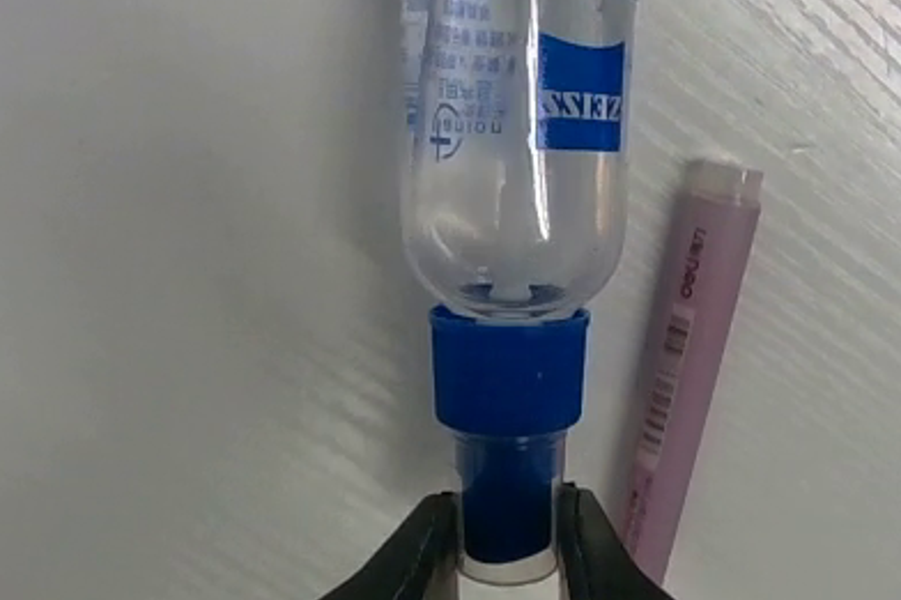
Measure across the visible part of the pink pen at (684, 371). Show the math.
Actual size ≈ 1.2 cm
Edges: (644, 361), (716, 379)
Size in pixels = sqrt((716 - 644)^2 + (379 - 361)^2) = 74 px
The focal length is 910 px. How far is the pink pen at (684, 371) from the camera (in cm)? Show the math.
Distance from the camera = focal length * actual size / size in pixels = 910 * 1.2 / 74 = 14.8 cm
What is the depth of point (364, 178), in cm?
14.5
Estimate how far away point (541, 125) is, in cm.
11.7
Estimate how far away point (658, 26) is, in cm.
13.9
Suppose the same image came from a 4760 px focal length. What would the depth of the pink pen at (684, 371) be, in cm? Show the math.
Distance from the camera = focal length * actual size / size in pixels = 4760 * 1.2 / 74 = 77.2 cm
